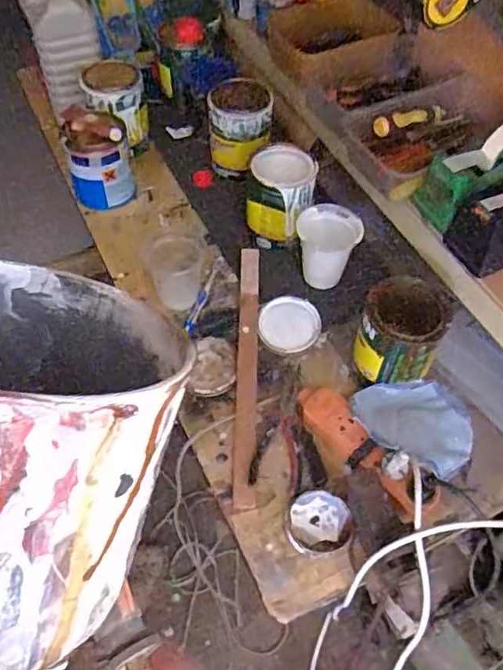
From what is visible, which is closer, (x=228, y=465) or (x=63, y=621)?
(x=63, y=621)

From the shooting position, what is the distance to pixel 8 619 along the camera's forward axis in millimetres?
127

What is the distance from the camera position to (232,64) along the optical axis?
108.9 centimetres

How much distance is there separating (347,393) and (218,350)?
188mm

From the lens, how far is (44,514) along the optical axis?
119 millimetres

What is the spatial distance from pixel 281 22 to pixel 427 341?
655 millimetres

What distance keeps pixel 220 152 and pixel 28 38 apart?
0.42 meters

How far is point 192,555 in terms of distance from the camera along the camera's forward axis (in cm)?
133.0

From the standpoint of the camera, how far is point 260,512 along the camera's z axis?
703mm

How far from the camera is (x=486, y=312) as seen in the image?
760 millimetres

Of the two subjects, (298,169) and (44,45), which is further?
(44,45)

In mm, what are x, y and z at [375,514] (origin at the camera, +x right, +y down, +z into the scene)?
(144, 209, 685)

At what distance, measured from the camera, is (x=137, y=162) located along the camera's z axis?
1.06 m

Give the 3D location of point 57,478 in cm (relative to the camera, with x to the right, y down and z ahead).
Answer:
(-3.8, 2.8, 11.7)

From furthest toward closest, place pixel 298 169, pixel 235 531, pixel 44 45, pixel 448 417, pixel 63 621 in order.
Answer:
pixel 44 45 → pixel 298 169 → pixel 448 417 → pixel 235 531 → pixel 63 621

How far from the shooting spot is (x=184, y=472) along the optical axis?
1.41m

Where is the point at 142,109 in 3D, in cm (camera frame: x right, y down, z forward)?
(-19.3, -40.0, 106.5)

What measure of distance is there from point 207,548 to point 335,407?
723mm

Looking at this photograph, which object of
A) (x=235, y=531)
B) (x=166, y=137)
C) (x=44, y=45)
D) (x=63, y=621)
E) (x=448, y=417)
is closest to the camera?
(x=63, y=621)

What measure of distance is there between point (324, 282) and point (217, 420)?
0.898 ft

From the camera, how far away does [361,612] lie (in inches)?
46.26

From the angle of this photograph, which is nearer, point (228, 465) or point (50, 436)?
point (50, 436)

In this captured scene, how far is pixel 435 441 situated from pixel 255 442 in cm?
23.2
